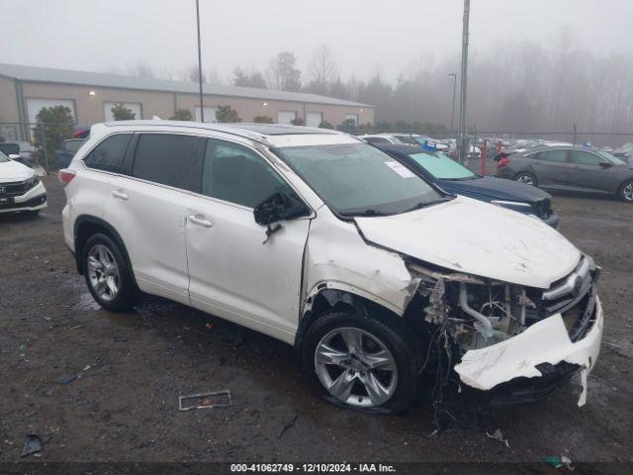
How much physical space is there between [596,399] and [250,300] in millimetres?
2487

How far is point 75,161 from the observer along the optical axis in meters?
5.15

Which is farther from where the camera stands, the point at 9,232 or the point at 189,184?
the point at 9,232

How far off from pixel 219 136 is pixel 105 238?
5.11 feet

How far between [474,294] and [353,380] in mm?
964

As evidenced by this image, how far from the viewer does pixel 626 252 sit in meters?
7.75

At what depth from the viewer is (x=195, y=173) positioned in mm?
4156

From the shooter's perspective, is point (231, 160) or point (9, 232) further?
point (9, 232)

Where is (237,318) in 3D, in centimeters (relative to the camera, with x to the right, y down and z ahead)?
(-58, 59, 383)

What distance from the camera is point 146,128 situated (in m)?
4.70

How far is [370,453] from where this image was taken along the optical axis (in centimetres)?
298

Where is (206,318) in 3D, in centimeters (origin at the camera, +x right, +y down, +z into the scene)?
(-104, 76, 491)

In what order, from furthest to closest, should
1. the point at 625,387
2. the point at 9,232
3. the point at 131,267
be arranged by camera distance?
1. the point at 9,232
2. the point at 131,267
3. the point at 625,387

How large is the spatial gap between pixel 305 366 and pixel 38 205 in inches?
328

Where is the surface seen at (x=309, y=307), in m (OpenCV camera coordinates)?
(-0.05, 0.45, 3.36)

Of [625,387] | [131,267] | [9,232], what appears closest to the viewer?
[625,387]

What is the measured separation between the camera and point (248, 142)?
12.8 ft

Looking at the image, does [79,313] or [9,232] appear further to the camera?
[9,232]

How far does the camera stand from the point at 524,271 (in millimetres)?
3002

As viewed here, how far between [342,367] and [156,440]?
1219mm

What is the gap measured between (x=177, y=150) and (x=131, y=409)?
2074 millimetres

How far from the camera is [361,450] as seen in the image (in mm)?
3002

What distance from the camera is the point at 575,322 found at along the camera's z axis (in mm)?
3150
